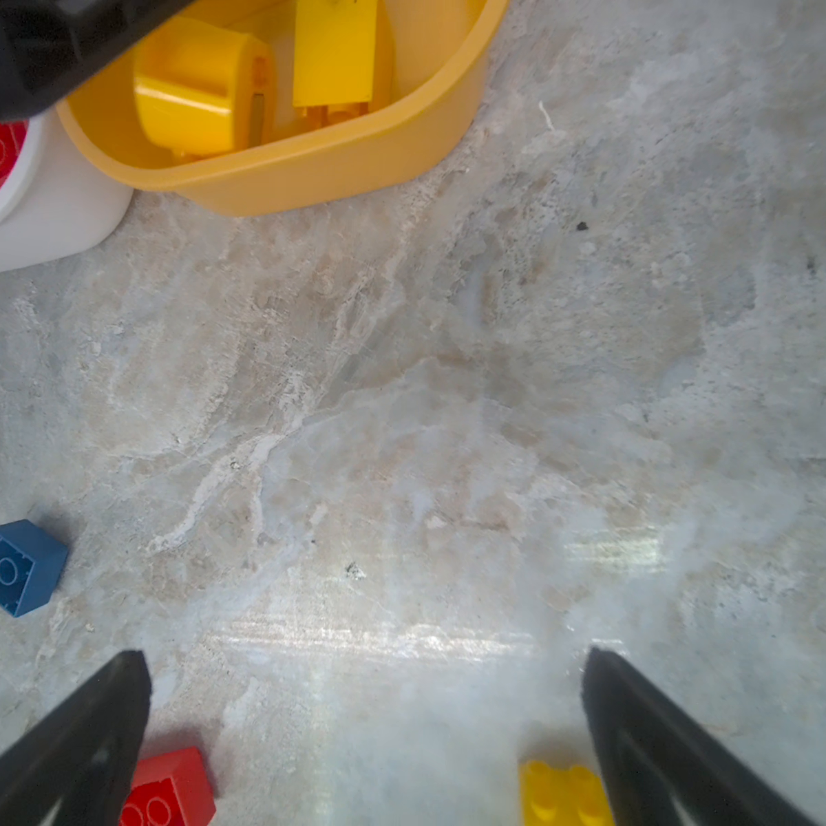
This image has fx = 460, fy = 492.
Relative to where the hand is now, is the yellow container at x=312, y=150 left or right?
Left.

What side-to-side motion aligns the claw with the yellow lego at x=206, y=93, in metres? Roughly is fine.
Left: 0.06 m.

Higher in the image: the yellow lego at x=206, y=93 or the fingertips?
The yellow lego at x=206, y=93.

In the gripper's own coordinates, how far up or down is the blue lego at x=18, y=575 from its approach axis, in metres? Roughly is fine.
Down: 0.09 m.

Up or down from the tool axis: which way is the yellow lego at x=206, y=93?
Up.

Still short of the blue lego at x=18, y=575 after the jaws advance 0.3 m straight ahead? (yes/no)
No.

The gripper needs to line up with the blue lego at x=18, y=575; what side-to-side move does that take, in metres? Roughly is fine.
Left: 0.17 m.

